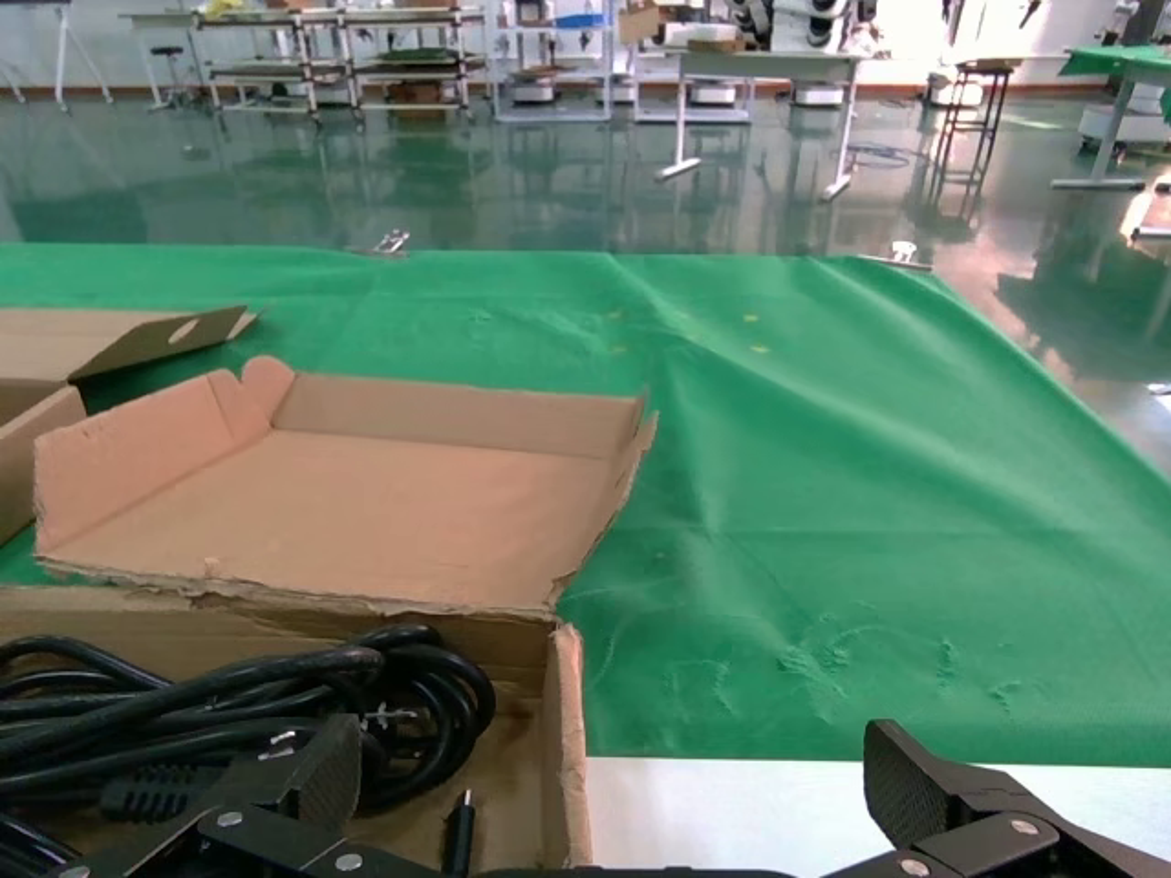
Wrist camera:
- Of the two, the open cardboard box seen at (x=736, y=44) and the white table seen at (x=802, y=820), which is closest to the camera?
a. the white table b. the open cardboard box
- a
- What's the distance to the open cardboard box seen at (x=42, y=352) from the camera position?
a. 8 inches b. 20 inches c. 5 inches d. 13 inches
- b
